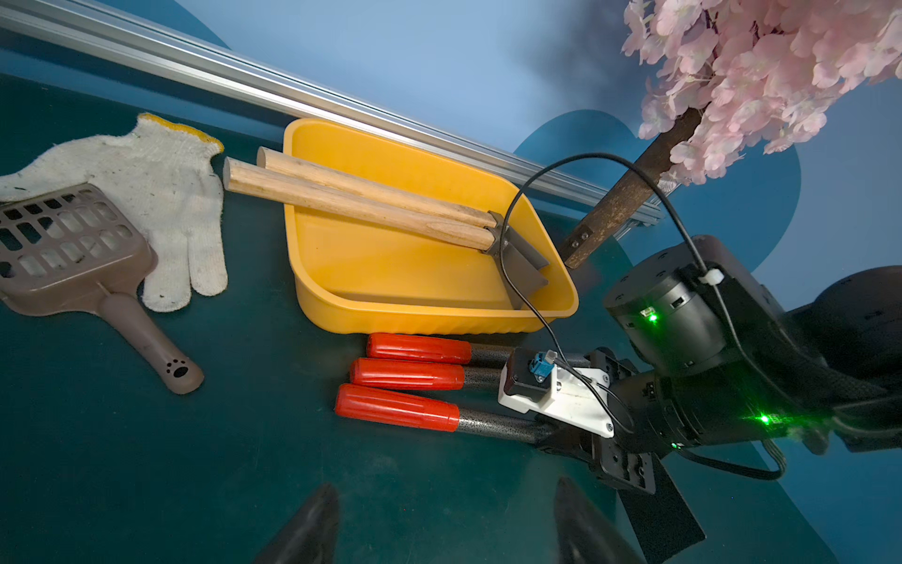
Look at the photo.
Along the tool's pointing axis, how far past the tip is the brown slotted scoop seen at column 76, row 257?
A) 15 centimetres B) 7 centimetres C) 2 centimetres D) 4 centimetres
A
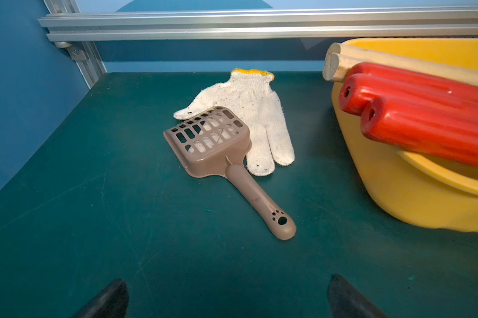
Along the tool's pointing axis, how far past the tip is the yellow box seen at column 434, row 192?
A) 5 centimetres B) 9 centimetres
A
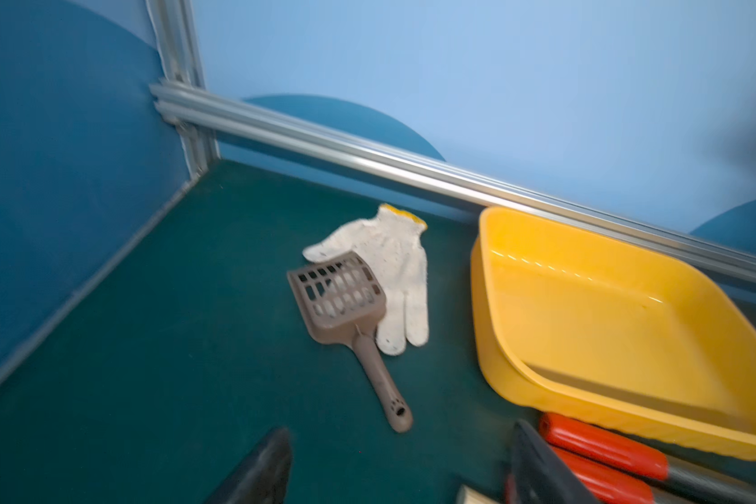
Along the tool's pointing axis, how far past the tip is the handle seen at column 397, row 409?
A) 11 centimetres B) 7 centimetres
A
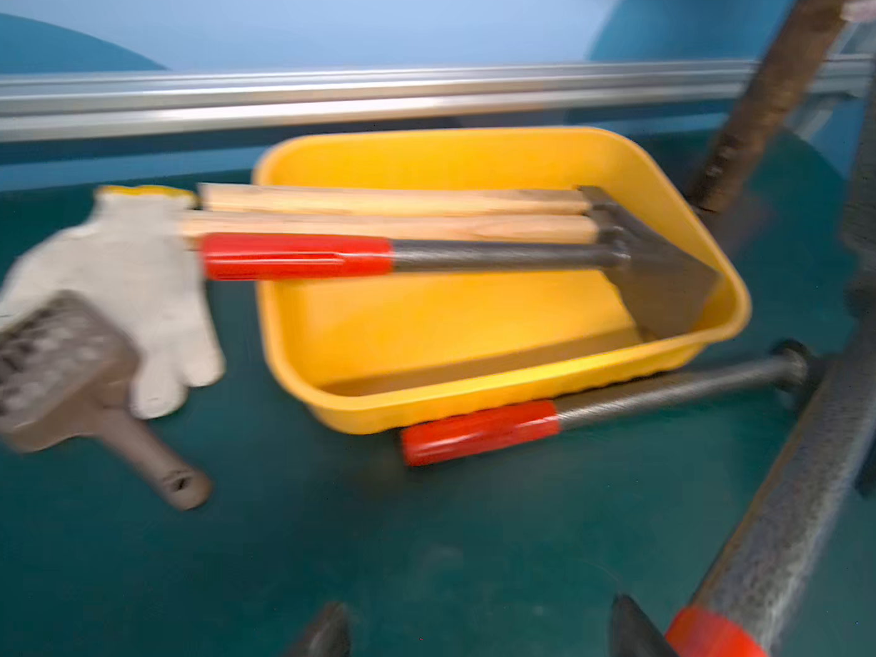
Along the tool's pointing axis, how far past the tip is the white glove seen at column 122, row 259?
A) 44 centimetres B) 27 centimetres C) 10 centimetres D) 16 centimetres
B
